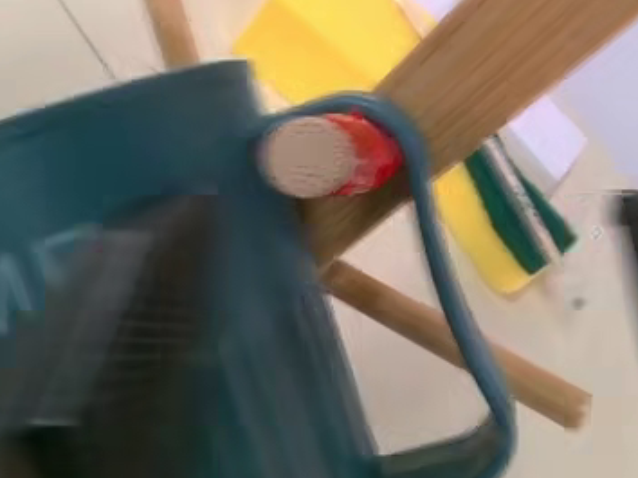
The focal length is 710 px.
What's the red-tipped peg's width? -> 0.5 inches
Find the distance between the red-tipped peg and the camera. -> 4.2 inches
